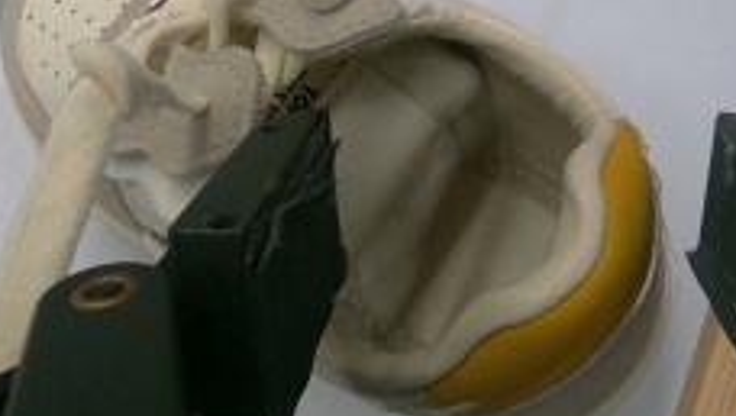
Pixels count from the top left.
Depth check: which is nearer the camera, the spot at column 314, row 8 or the spot at column 195, row 272? The spot at column 195, row 272
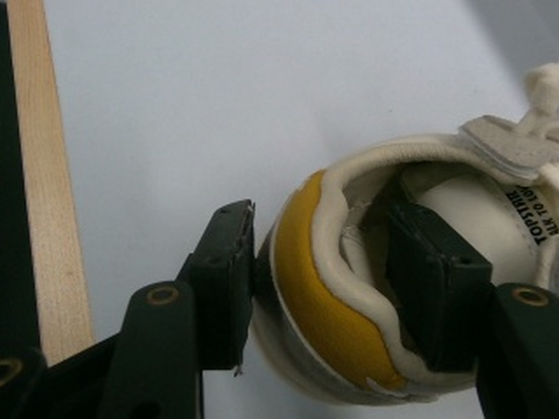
Depth check: which is nearer the camera, the shoe at pixel column 318, row 280 or the spot at column 42, row 168? The shoe at pixel column 318, row 280
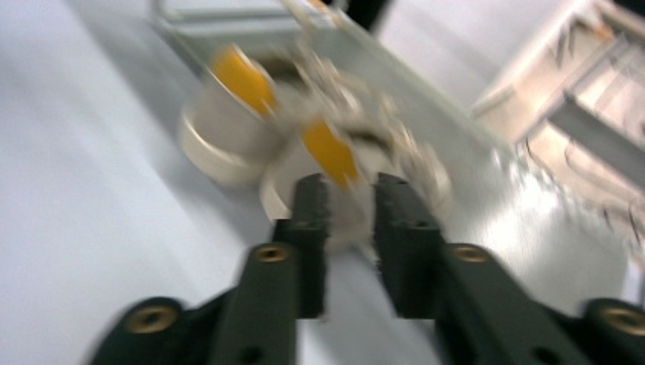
Depth check: which is nearer the camera, the spot at column 231, row 206 or the spot at column 116, row 76? The spot at column 231, row 206
